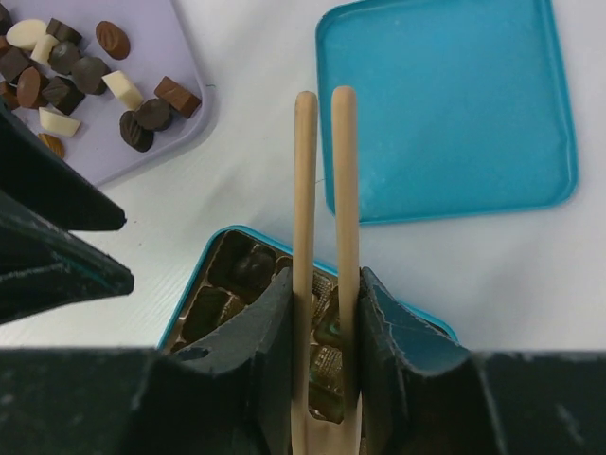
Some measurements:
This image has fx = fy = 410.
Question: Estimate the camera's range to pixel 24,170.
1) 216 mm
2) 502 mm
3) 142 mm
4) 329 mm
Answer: 1)

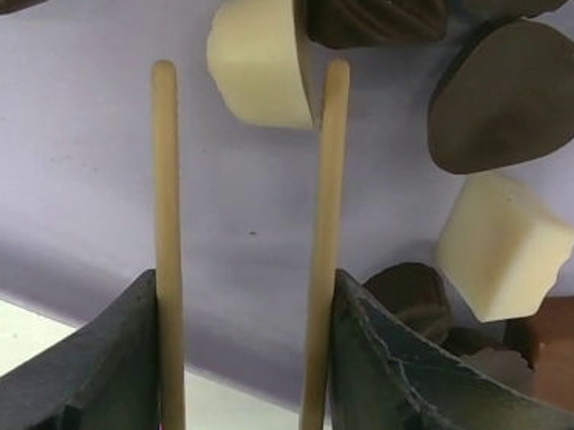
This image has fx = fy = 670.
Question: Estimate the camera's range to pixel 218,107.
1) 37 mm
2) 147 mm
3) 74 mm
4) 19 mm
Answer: 2)

